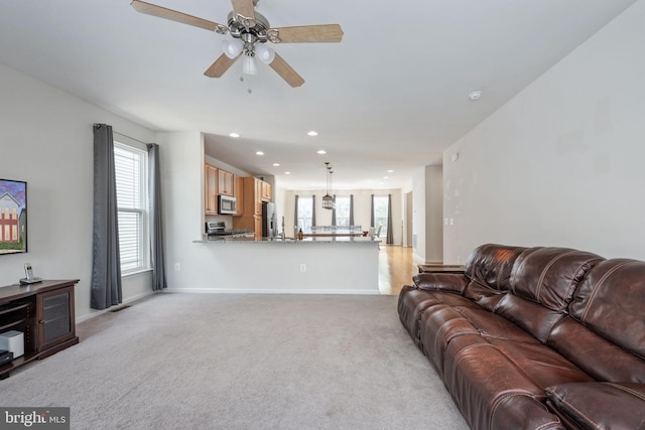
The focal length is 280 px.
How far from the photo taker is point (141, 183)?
4352mm

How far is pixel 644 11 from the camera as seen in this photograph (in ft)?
5.86

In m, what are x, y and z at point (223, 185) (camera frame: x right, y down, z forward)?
(-2.13, -0.63, 6.10)

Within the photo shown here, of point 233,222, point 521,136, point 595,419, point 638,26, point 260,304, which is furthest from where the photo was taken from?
point 233,222

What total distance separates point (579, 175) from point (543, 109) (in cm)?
79

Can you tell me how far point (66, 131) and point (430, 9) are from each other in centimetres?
379

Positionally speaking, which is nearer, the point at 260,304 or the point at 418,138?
the point at 260,304

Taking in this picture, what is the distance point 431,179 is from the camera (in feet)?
24.1

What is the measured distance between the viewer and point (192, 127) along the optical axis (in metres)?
4.27

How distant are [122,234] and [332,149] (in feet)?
12.1

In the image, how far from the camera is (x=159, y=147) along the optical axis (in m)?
4.57

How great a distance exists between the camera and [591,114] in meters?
2.18

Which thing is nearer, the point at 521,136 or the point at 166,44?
the point at 166,44

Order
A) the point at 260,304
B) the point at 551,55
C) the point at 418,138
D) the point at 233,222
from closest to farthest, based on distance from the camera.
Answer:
the point at 551,55
the point at 260,304
the point at 418,138
the point at 233,222

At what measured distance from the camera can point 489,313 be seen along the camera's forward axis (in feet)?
7.44

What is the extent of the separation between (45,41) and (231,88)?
141 cm

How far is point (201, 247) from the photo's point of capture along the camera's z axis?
15.2 feet

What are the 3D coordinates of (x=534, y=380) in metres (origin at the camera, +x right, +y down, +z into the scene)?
(0.98, 0.76, 1.31)

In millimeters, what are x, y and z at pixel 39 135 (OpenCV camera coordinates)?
(-2860, -805, 2879)

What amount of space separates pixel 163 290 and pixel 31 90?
10.1 feet

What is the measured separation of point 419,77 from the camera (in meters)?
2.73

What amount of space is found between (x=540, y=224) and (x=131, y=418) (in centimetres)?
364
